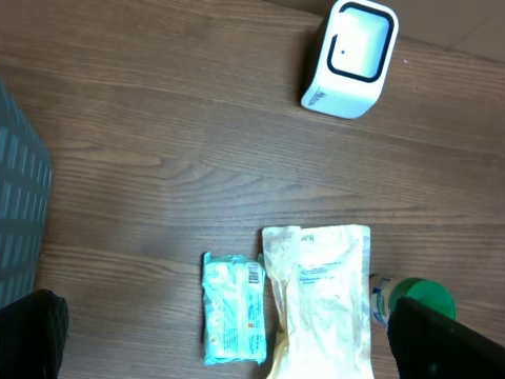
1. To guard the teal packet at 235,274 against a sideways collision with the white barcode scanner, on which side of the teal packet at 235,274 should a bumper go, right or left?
Right
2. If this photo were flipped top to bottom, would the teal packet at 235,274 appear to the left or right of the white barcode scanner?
Left
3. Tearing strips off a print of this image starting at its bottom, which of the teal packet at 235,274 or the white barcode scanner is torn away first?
The teal packet
